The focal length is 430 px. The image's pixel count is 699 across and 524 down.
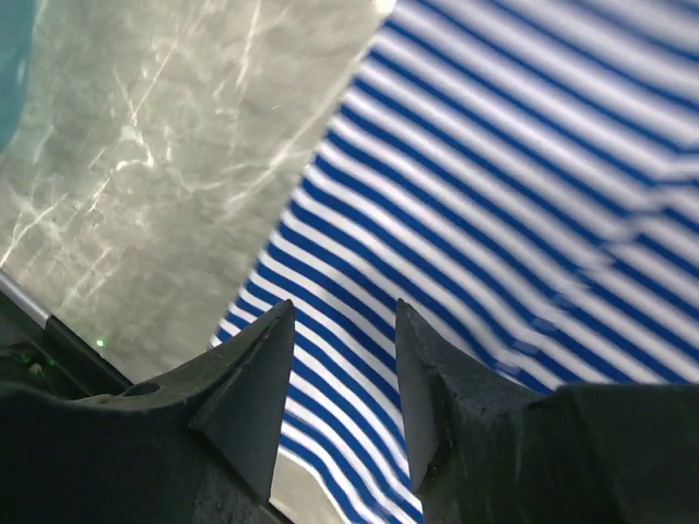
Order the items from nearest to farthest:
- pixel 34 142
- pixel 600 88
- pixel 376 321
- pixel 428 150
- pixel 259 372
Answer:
pixel 259 372 < pixel 600 88 < pixel 428 150 < pixel 376 321 < pixel 34 142

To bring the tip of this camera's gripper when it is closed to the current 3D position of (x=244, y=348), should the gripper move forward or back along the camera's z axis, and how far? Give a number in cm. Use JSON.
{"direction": "back", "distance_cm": 5.1}

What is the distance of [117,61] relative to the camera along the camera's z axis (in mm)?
186

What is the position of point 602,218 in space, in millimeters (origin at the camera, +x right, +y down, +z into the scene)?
(74, -12, 128)

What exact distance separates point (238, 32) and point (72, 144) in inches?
4.34

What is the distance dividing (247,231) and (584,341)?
0.13 m

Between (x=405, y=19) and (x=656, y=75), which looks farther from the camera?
(x=405, y=19)

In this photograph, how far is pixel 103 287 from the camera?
0.731ft

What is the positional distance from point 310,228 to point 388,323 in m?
0.05

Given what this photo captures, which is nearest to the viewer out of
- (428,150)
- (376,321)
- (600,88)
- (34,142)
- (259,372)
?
(259,372)

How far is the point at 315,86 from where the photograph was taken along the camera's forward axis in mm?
154

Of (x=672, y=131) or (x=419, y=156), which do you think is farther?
(x=419, y=156)

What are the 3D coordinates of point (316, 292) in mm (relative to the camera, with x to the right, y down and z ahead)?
(-17, 13, 173)

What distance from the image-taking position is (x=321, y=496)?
196mm

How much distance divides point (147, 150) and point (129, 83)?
1.16 inches

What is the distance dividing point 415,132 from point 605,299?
8.1cm

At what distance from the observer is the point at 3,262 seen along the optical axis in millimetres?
253

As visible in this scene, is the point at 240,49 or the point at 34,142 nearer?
the point at 240,49

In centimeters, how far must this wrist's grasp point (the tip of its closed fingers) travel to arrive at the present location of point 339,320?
2.3

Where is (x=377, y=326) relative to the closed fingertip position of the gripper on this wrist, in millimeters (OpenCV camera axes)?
(13, 7, 17)

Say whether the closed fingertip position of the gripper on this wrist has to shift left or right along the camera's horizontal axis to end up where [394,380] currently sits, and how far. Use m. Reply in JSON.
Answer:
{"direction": "right", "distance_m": 0.020}

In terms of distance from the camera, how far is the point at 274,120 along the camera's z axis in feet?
0.54

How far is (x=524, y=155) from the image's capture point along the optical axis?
0.436ft

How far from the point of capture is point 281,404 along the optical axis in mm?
127

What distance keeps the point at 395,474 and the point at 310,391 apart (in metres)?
0.05

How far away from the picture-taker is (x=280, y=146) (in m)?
0.17

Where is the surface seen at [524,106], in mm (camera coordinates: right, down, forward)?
(51, -47, 130)
